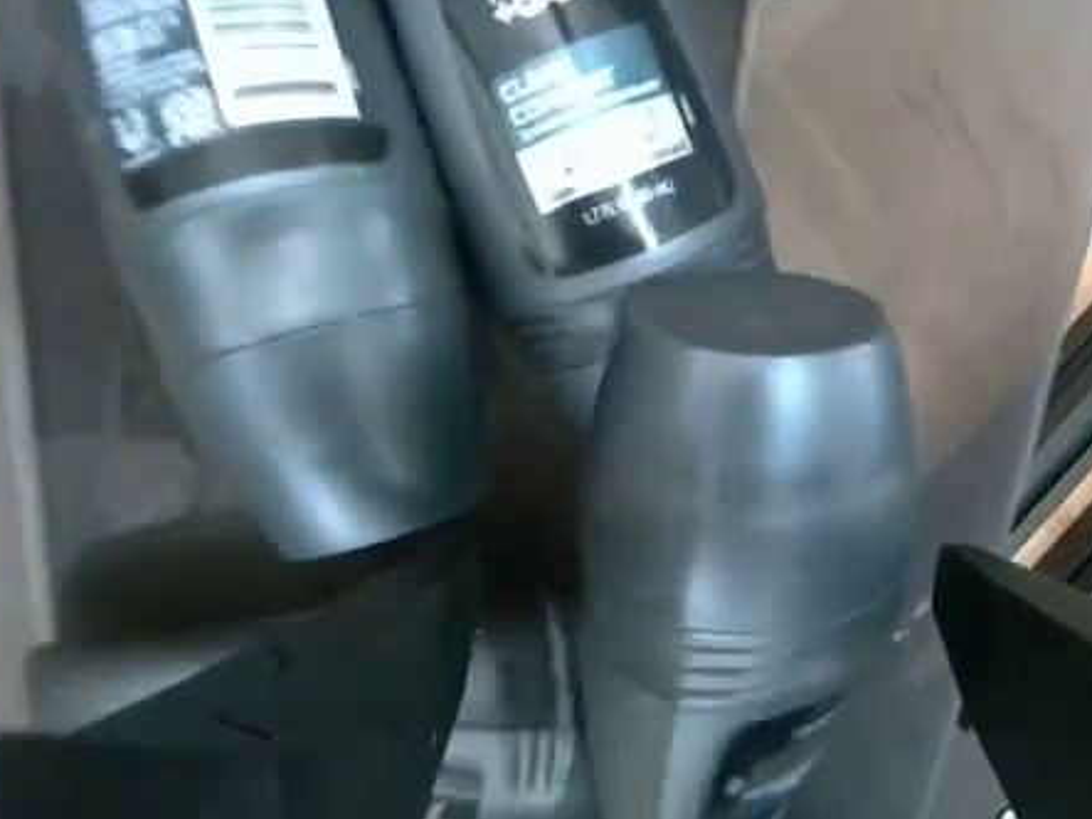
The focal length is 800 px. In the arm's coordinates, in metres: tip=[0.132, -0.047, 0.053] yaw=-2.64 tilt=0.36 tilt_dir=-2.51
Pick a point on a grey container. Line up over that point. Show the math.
Grey container: at (745, 484)
Where the gripper would land: (710, 574)
Offset right in the picture ≈ -0.005 m (as if seen from straight overhead; perspective puts the point's pixel right of the landing spot)
Offset up in the picture ≈ 0.020 m
Picture right, in the arm's axes = (cos(yaw), sin(yaw)) = (cos(-2.64), sin(-2.64)) = (-0.877, -0.481)
Picture up, in the arm's axes = (-sin(yaw), cos(yaw)) = (0.481, -0.877)
Move = offset right · picture right + offset up · picture up = -0.005 · (-0.877, -0.481) + 0.020 · (0.481, -0.877) = (0.014, -0.015) m
Target = tip + move = (0.132, -0.047) + (0.014, -0.015) = (0.146, -0.062) m
Distance to move = √(0.014² + (-0.015)²) = 0.021 m
Lined up before the move (within 0.02 m)? 0.021 ≥ 0.02, so no
